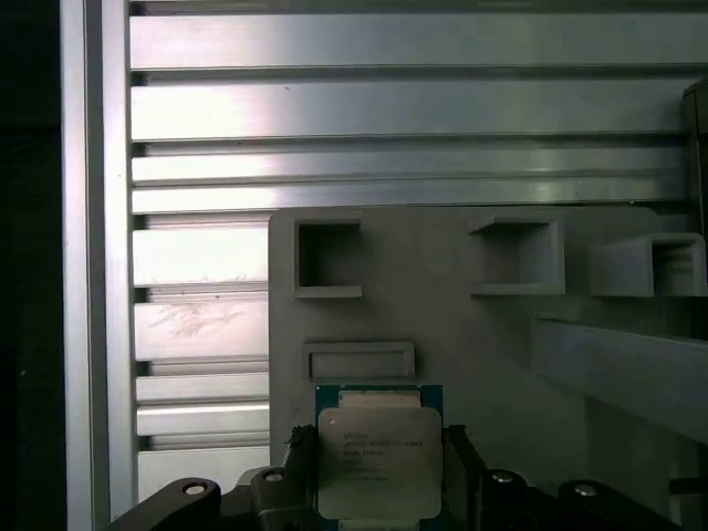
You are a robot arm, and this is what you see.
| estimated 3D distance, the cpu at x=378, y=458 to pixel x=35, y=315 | 1.188 metres |
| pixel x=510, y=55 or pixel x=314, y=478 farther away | pixel x=510, y=55 |
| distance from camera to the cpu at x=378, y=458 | 0.149 metres |
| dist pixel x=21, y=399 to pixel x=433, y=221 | 1.203 metres |
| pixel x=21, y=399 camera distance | 1.038 metres |
